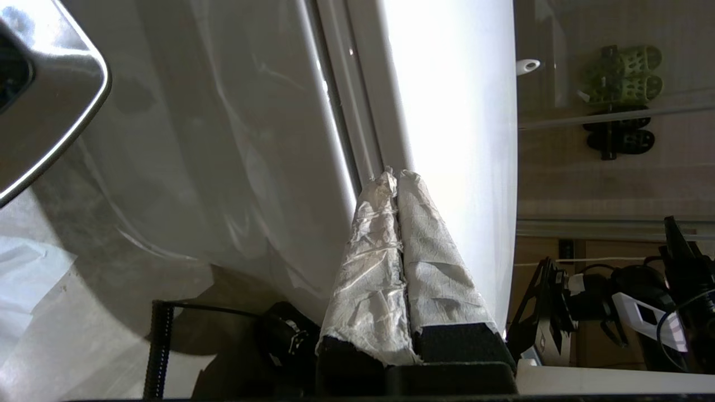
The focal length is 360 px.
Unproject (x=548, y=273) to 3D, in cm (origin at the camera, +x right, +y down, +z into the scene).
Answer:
(37.6, 13.2, 71.6)

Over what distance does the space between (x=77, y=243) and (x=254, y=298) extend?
0.301 meters

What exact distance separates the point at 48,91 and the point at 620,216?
1.493 metres

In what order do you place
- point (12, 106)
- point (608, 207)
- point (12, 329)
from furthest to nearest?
point (608, 207)
point (12, 329)
point (12, 106)

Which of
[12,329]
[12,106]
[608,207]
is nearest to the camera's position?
[12,106]

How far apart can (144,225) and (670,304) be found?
815mm

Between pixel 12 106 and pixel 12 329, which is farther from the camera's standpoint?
pixel 12 329

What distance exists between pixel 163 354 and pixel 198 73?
45.4 cm

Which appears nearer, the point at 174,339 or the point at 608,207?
the point at 174,339

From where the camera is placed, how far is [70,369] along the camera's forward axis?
442 millimetres

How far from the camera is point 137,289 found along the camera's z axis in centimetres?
51.6

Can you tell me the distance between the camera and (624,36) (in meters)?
1.349

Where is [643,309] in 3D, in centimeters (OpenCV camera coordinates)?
(47.3, 16.9, 59.4)

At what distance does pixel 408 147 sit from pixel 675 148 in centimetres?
170.8

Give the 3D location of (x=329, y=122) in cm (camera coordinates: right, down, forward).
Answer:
(-1.8, -5.0, 20.8)

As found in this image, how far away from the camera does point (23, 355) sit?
1.335ft

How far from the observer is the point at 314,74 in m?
0.197

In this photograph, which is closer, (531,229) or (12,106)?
(12,106)

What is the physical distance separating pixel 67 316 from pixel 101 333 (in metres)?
0.048

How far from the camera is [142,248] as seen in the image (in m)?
0.523

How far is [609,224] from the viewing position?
3.997 ft

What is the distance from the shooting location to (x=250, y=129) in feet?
0.838

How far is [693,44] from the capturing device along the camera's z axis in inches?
49.55
